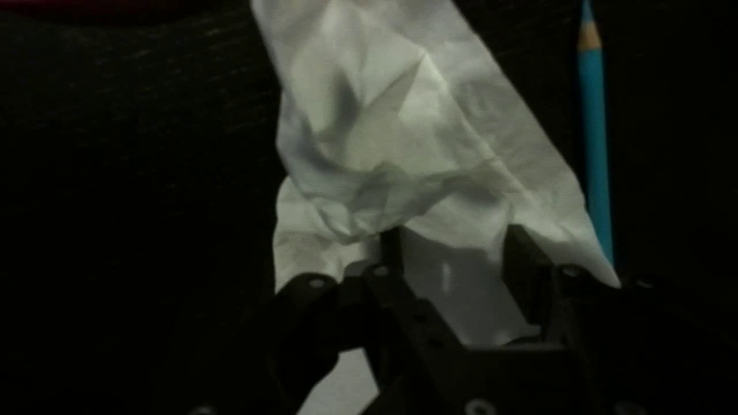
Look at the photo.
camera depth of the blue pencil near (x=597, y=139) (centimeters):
15.4
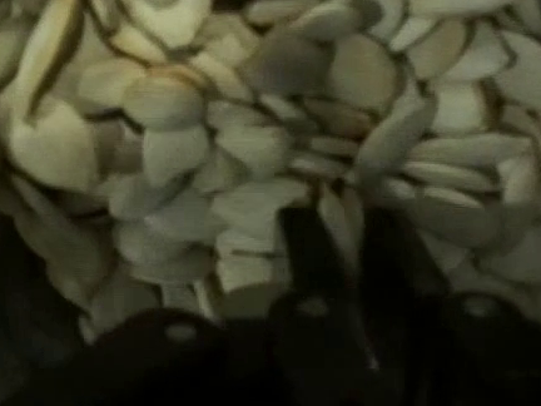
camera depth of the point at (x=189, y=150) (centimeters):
14.9
